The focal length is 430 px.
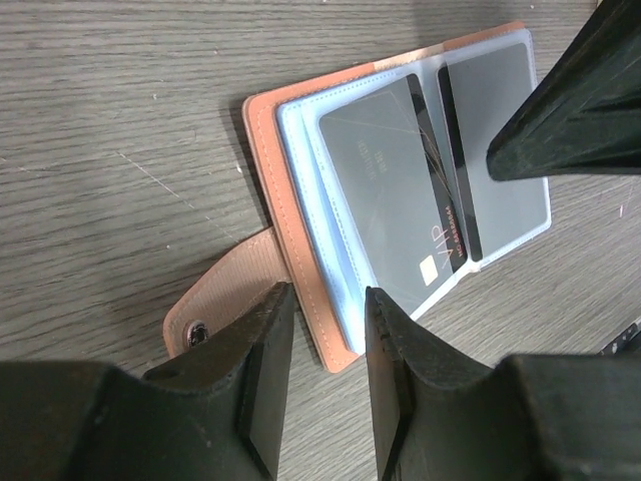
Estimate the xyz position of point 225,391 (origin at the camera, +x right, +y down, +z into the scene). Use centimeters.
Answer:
(-1.4, 2.2, 6.3)

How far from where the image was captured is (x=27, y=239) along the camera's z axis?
0.367 feet

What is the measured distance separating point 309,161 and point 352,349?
0.072 metres

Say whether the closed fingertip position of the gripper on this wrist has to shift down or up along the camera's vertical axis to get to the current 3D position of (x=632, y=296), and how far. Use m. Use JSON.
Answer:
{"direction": "down", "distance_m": 0.024}

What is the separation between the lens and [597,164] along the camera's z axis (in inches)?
5.89

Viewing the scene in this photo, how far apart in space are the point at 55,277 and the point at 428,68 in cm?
14.6

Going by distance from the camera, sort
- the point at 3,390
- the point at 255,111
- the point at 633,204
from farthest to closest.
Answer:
the point at 633,204 > the point at 255,111 > the point at 3,390

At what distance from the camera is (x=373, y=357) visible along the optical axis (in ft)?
0.358

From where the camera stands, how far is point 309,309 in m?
0.155

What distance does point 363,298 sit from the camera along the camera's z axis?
16.1 centimetres

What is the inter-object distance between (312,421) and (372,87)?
127 millimetres

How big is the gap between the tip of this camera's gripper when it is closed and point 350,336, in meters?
0.022

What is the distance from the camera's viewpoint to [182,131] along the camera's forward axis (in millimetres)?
130

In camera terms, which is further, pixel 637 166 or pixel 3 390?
pixel 637 166

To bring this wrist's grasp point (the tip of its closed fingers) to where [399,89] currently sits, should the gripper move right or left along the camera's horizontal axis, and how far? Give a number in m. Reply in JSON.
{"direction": "right", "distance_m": 0.027}

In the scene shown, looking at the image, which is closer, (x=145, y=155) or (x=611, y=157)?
(x=145, y=155)

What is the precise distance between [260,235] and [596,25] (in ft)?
0.414

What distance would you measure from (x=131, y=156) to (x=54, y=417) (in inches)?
4.07

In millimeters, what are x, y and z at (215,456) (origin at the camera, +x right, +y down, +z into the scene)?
(-15, 30, 60)

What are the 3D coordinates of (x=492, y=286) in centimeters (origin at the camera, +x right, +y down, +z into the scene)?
(9.0, 2.4, 22.2)

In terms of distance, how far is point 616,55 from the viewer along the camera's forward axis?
0.122 m

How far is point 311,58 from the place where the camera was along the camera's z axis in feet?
0.494

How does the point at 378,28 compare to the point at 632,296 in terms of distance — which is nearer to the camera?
the point at 378,28

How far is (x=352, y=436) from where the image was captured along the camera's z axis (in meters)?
0.180

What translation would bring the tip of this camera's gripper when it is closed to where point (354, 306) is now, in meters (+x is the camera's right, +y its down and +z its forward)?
(0.010, 0.005, 0.010)

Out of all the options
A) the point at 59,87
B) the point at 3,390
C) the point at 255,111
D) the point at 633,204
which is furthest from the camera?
the point at 633,204

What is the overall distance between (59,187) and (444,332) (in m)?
0.166
